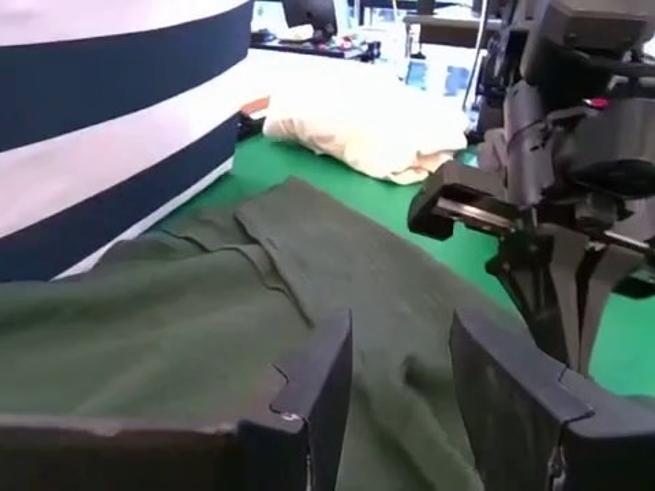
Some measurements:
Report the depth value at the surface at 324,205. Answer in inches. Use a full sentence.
Relative to the camera, the surface at 324,205 sits at a depth of 19.9in.

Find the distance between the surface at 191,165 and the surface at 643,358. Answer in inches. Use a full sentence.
The distance of the surface at 191,165 from the surface at 643,358 is about 18.5in.

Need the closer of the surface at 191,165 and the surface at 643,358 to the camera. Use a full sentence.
Depth-wise, of the surface at 191,165 and the surface at 643,358, the nearer is the surface at 643,358.

